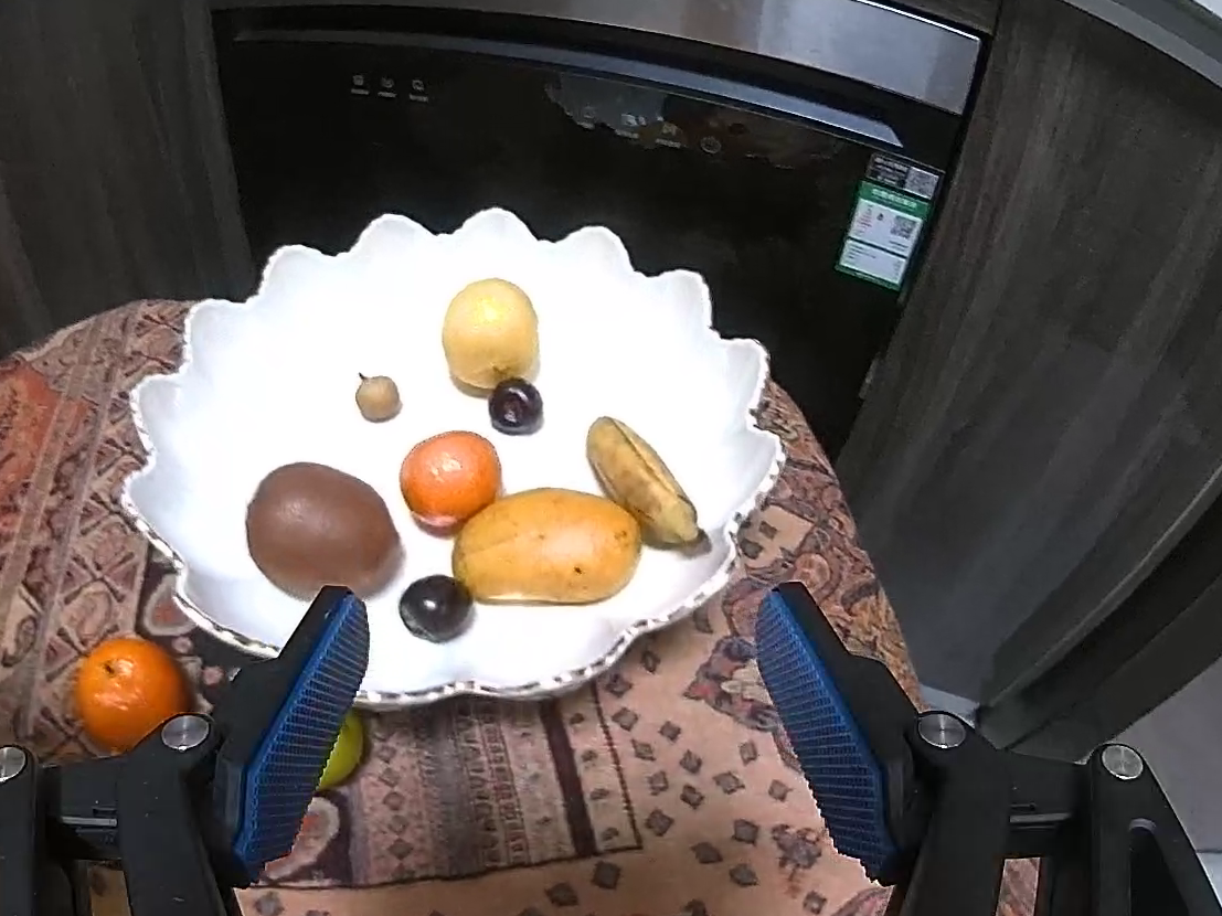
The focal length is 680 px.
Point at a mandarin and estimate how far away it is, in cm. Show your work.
Position in the image: (449, 478)
Endpoints: (405, 503), (497, 457)
Apparent size = √((497 − 405)² + (503 − 457)²) = 103 px
Real size ≈ 4.4 cm
Depth = focal length × real size / apparent size = 680 × 4.4 / 103 = 29.0 cm
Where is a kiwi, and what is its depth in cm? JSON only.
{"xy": [320, 531], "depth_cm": 24.6}
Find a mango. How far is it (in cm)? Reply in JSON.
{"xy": [548, 547], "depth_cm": 25.9}
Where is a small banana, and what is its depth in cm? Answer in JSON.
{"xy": [641, 481], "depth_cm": 27.7}
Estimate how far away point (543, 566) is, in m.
0.258
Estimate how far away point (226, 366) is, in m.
0.315
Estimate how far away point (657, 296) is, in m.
0.356
